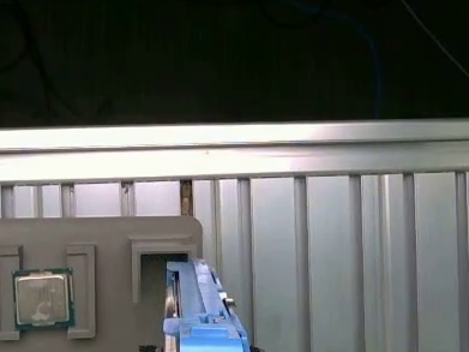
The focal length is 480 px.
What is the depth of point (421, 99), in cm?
121.5
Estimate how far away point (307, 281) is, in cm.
32.9
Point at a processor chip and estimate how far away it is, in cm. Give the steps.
Location: (42, 291)
Edge pixels: (42, 269), (44, 327)
Size in the image = √((44 − 42)² + (327 − 269)²) = 58 px
Actual size ≈ 3.6 cm
Depth = focal length × actual size ÷ size in the image = 480 × 3.6 ÷ 58 = 29.8 cm
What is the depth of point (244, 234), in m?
0.33
